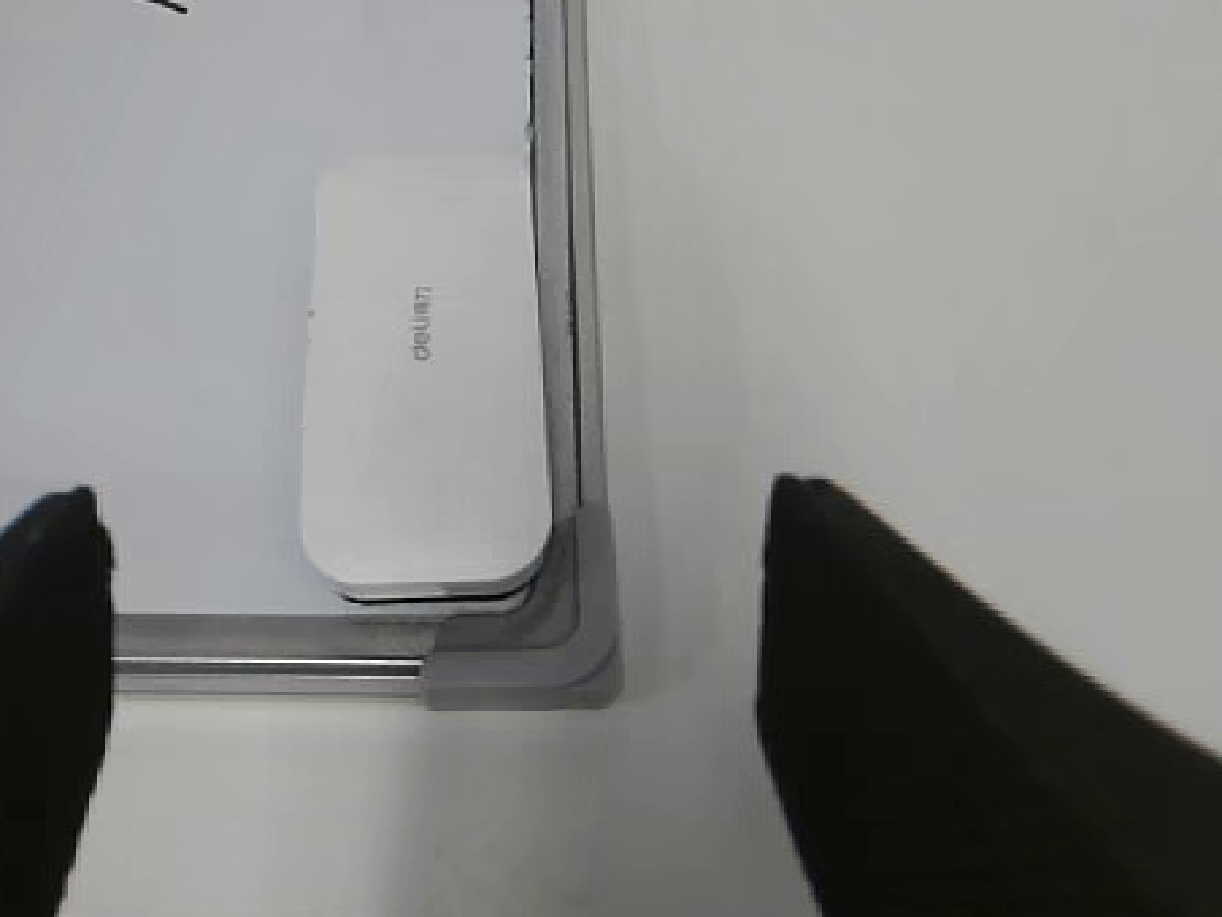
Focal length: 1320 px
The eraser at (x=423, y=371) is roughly 0.063 meters across.
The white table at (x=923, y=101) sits 0.429 meters from the camera.
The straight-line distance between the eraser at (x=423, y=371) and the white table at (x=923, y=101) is 0.196 meters.
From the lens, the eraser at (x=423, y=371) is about 0.352 meters away.
